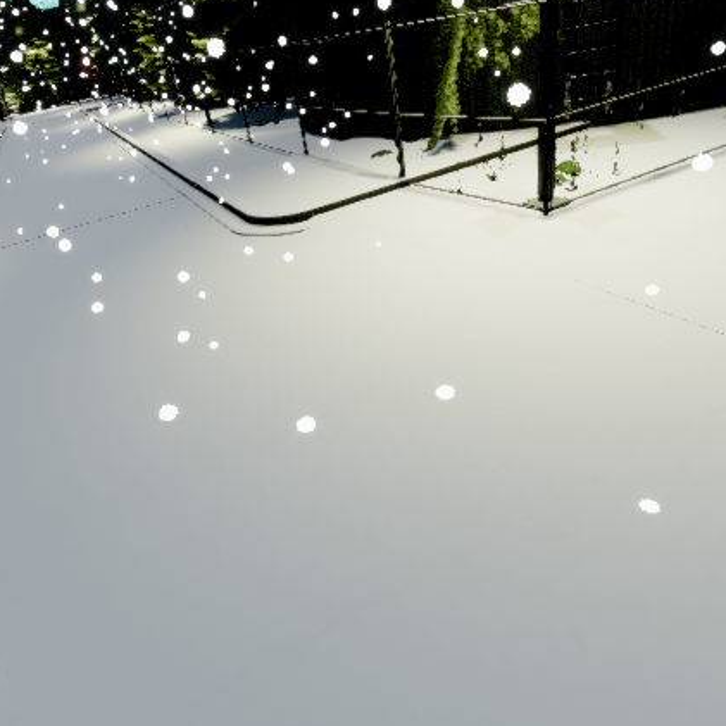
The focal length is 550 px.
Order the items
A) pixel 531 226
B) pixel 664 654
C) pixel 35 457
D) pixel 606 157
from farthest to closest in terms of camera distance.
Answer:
1. pixel 606 157
2. pixel 531 226
3. pixel 35 457
4. pixel 664 654

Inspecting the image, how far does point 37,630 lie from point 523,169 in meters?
11.0

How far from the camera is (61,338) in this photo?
785 cm

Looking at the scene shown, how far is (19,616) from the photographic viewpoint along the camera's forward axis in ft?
13.2

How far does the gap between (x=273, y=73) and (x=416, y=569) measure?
2438cm

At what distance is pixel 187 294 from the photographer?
8.63m

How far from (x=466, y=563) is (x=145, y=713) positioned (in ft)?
7.34

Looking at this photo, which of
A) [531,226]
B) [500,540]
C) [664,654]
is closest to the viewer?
[664,654]

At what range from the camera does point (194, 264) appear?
9.72m

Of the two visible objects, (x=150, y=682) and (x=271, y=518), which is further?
(x=271, y=518)

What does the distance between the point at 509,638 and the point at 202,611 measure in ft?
6.60

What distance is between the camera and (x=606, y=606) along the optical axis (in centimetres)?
376

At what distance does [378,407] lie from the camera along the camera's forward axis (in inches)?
221

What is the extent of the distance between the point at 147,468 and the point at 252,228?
672cm

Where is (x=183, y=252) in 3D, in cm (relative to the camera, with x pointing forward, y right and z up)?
(1038, -357, 220)

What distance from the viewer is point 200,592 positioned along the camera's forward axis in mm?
4060

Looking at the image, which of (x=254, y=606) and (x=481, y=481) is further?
(x=481, y=481)

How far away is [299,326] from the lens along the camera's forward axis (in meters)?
7.22

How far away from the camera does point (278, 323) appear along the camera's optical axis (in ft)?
24.2

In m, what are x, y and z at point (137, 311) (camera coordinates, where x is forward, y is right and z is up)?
(8.33, -3.60, 0.84)

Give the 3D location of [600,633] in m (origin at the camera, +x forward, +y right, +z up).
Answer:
(3.62, 1.36, -1.56)

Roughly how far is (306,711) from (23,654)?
2053 mm
